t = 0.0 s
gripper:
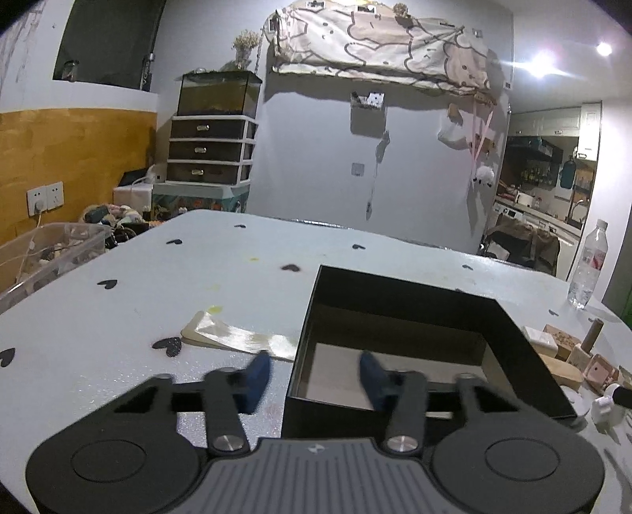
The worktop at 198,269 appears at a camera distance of 39.0 cm.
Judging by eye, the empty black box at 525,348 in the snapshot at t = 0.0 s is 20.7 cm from the camera.
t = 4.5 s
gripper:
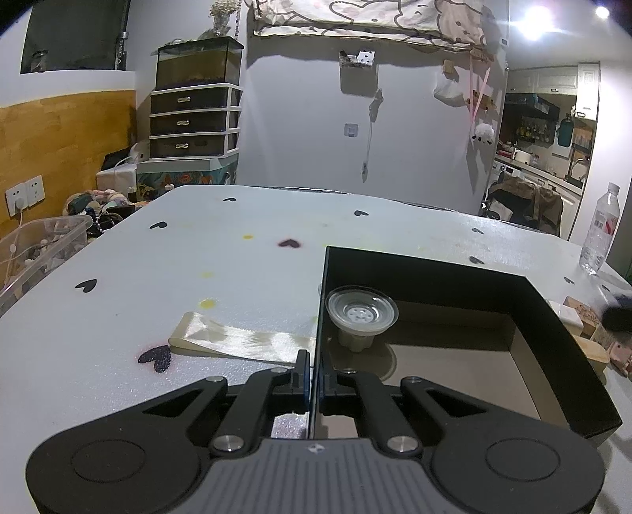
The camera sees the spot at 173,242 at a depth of 36.7 cm.
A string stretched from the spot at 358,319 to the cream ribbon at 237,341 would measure 9.6 cm.
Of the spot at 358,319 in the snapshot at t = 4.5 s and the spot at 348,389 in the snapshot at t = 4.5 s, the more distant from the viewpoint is the spot at 358,319 in the snapshot at t = 4.5 s.
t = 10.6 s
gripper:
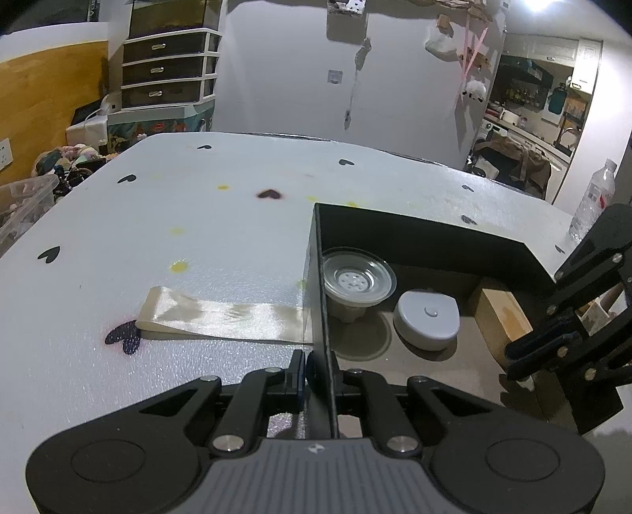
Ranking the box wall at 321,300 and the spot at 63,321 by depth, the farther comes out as the spot at 63,321.
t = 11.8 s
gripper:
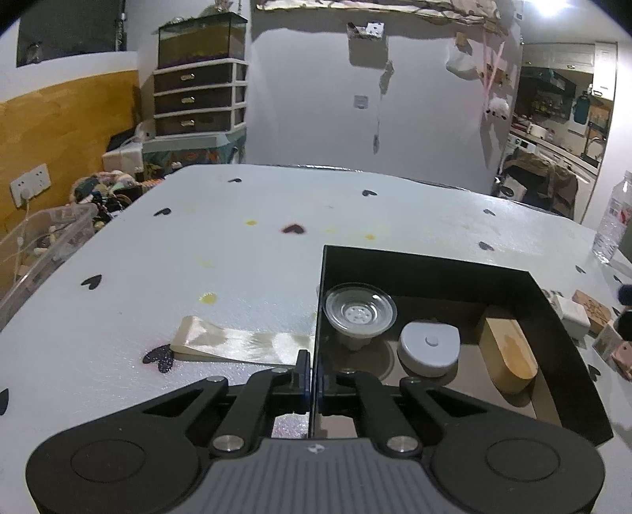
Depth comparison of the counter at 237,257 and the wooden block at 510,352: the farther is the counter.
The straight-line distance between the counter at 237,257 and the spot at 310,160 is 98.1 cm.
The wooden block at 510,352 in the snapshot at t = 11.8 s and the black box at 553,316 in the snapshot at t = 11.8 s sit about 4.9 cm from each other.
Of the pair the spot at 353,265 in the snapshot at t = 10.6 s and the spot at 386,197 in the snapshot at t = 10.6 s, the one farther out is the spot at 386,197 in the snapshot at t = 10.6 s.
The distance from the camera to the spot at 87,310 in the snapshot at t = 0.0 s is 25.4 cm.
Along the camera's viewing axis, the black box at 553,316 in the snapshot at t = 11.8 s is 18.1 cm out.
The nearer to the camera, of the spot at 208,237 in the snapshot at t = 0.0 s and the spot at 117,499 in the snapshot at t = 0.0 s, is the spot at 117,499 in the snapshot at t = 0.0 s.
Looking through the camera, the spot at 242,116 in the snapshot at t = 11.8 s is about 101.3 cm away.
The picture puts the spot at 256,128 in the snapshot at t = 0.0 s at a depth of 113.3 cm.
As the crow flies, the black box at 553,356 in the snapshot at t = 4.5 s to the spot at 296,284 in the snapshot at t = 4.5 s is 25.7 cm.
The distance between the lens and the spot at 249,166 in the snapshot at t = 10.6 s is 40.3 cm.
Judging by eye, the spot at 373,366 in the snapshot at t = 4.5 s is 21.8 cm from the camera.
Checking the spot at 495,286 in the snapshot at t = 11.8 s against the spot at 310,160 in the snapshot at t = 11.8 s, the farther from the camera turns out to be the spot at 310,160 in the snapshot at t = 11.8 s.
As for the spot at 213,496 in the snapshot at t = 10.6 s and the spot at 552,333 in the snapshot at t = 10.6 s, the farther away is the spot at 552,333 in the snapshot at t = 10.6 s.
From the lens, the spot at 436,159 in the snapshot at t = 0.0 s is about 112.7 cm away.
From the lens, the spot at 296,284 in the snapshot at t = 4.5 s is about 30.9 cm away.
